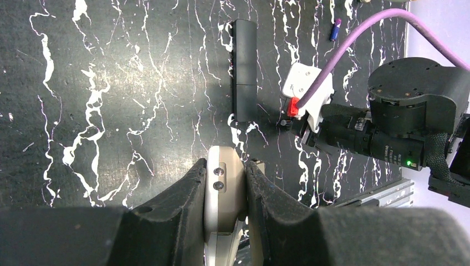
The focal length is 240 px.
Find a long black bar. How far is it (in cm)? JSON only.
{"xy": [244, 72], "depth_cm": 36.0}
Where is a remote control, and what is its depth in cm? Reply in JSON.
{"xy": [223, 185], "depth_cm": 11.6}
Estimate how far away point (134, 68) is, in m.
0.292
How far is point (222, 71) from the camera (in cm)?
35.3
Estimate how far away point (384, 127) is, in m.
0.238
